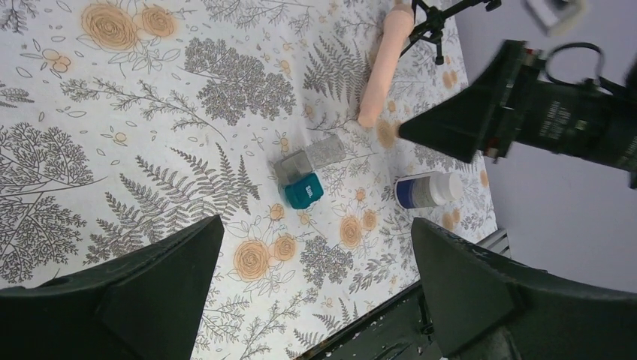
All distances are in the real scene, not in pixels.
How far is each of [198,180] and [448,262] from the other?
0.245 metres

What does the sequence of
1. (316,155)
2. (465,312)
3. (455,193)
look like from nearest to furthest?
(465,312)
(316,155)
(455,193)

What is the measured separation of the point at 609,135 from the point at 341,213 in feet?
0.880

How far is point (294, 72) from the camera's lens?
1.287ft

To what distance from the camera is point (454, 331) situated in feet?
0.331

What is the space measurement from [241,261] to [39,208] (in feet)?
0.526

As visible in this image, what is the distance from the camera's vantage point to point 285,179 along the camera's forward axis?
357 mm

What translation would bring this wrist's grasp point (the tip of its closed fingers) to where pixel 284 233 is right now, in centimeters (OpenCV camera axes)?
(-3.6, 3.6, 20.1)

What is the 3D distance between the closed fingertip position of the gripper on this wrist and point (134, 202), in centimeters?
18.3

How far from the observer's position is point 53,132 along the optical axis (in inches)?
9.03

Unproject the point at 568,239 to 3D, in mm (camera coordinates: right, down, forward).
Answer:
(537, 122, 691)

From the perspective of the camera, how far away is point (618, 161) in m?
0.252

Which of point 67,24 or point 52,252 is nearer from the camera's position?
point 52,252

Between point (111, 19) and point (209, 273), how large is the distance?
253 millimetres

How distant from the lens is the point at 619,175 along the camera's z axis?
617 mm

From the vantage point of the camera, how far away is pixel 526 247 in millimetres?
752

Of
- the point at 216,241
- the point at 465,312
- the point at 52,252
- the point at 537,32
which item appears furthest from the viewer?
the point at 537,32

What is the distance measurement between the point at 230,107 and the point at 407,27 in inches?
13.44

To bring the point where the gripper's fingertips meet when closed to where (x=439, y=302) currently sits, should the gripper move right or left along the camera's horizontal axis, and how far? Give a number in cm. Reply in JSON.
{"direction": "right", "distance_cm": 4.5}

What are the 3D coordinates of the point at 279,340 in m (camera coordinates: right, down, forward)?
(-0.042, 0.161, 0.327)

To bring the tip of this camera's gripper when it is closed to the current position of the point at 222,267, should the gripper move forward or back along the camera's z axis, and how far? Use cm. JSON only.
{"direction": "forward", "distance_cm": 15.0}

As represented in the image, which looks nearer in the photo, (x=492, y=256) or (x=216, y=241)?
(x=492, y=256)

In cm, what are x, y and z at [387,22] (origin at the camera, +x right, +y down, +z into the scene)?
(10.9, -25.8, 51.3)

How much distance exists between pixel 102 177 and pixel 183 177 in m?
0.061

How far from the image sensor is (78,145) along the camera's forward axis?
0.781 ft

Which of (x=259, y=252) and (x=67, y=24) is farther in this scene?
(x=259, y=252)

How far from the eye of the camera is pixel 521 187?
0.738 metres
